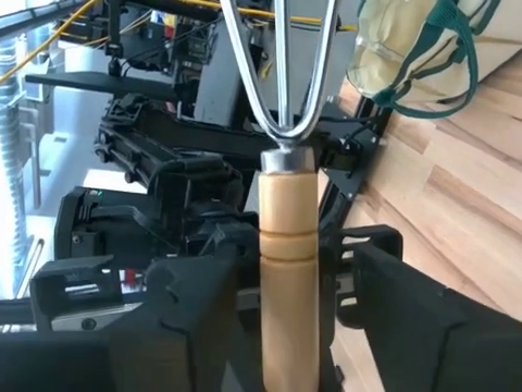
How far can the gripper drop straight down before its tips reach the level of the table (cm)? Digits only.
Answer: 34.8
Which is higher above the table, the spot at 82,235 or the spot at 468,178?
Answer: spot at 82,235
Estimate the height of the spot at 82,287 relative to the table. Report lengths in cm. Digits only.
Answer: 41.3
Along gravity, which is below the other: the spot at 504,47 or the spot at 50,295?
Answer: spot at 504,47
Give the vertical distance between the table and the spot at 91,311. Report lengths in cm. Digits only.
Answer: 40.8
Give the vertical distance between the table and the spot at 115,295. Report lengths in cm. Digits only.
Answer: 39.9
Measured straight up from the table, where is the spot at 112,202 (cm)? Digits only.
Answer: 40.5
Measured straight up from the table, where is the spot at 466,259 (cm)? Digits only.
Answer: 0.0
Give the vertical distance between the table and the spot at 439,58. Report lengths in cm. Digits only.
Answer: 10.3
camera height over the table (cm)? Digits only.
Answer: 40.0
